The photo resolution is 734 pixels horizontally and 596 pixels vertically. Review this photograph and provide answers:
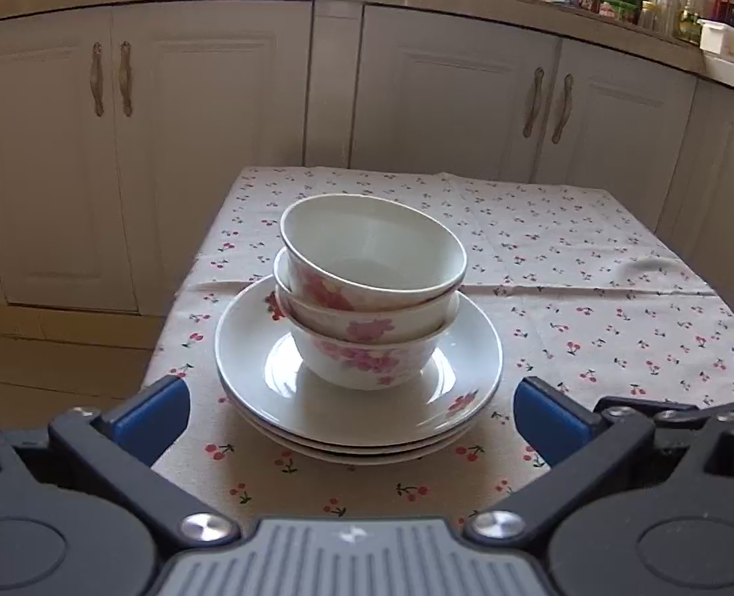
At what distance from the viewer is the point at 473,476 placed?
0.28m

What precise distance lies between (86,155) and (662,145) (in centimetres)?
124.6

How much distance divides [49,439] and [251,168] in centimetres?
63.1

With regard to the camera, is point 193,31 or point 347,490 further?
point 193,31

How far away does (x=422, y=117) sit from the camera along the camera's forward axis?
2.926 feet

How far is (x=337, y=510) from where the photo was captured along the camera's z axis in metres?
0.26

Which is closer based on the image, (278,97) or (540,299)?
(540,299)

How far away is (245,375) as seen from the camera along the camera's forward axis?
0.29 metres

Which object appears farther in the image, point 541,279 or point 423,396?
point 541,279

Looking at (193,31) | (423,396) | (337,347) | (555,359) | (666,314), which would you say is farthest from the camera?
(193,31)

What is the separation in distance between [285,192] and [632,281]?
0.43 meters

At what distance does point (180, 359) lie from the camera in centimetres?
34.3

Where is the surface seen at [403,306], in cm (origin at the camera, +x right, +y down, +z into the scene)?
(1.8, 0.4, 24.9)

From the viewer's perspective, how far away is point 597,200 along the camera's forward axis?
0.69m

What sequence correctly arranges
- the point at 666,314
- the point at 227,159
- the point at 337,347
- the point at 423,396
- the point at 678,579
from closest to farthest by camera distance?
the point at 678,579, the point at 337,347, the point at 423,396, the point at 666,314, the point at 227,159

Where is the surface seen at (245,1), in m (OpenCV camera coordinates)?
(-0.210, -0.512, 0.736)

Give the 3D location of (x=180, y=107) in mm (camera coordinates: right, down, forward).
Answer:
(-346, -351, 832)

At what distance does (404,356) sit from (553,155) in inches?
32.96

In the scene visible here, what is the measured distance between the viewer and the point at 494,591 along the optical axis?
0.04 metres

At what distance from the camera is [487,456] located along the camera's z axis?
0.30m

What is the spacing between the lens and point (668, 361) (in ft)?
1.26

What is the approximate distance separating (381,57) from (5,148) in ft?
2.63

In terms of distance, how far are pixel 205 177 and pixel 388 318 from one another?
0.78 m
